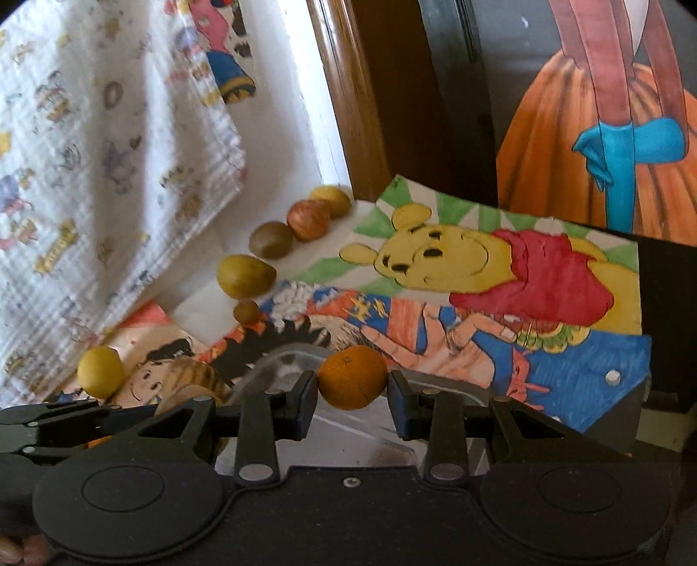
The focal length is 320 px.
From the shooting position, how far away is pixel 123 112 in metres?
0.269

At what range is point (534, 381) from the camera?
18.7cm

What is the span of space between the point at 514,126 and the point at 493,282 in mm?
386

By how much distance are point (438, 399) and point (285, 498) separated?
0.057 meters

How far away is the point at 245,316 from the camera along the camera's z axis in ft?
1.097

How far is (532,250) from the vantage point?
1.119 ft

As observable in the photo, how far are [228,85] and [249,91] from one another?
38mm

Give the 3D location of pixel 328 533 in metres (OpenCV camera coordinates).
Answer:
(-0.004, 0.037, 0.041)

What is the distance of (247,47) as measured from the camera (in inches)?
14.29

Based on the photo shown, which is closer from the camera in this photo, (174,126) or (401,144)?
(174,126)

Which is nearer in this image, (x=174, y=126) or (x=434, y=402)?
(x=434, y=402)

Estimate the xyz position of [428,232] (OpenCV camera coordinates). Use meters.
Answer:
(0.101, -0.090, 0.420)

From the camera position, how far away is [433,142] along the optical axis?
54.3 cm

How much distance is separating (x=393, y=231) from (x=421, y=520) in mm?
418

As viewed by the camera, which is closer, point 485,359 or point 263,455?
point 263,455

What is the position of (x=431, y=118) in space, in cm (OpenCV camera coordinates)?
(14.7, -33.5, 52.3)

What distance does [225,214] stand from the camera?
43.7 centimetres

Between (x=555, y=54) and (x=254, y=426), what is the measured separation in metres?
0.653

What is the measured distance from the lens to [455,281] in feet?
1.082

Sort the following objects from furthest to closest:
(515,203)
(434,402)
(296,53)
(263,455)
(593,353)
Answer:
(515,203)
(296,53)
(593,353)
(434,402)
(263,455)

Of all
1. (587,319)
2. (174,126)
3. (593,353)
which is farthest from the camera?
(174,126)

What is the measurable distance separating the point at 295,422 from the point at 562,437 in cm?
7.4

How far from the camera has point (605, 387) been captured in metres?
0.155
